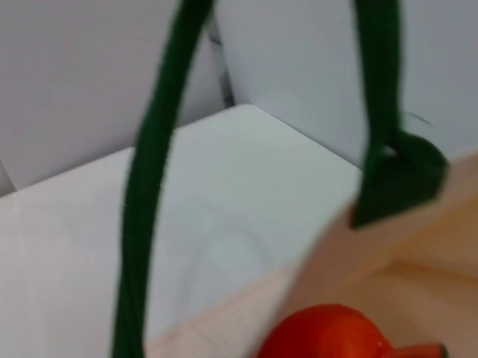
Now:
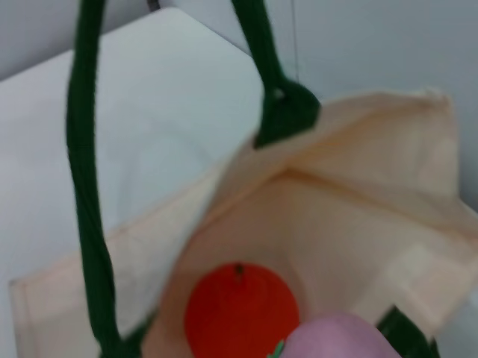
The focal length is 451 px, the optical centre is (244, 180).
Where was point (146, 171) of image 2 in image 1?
[207, 268]
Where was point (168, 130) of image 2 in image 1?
[233, 225]
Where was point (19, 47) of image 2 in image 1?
[95, 135]
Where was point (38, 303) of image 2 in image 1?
out of view
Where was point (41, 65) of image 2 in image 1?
[114, 153]
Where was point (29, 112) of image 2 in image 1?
[95, 197]
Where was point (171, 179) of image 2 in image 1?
[233, 278]
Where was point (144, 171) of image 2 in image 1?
[204, 267]
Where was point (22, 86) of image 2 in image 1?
[92, 172]
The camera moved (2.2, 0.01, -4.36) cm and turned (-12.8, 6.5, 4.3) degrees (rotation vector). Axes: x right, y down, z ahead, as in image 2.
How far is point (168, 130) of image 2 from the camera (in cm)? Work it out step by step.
In image 1: (233, 225)
Lens distortion: small
Without the rotation = (233, 225) rotated by (12.8, -6.5, -4.3) degrees = (181, 126)
Parallax in x = 181 - 168 = 13 px
Pixels from centre = 181 - 244 = -63 px
Depth = (focal length × move right - pixels from centre × move ahead) / parallax = (451 × 2.2 - (-63) × (-4.36)) / 13 = (992.2 - 274.68) / 13 = 717.52 / 13 = 55.2 cm
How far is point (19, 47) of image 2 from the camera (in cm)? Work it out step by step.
In image 1: (95, 135)
Lens distortion: small
Without the rotation = (95, 135) rotated by (12.8, -6.5, -4.3) degrees = (20, 39)
Parallax in y = 39 - 47 = -8 px, too small to triangulate
Depth ≈ 68.5 cm
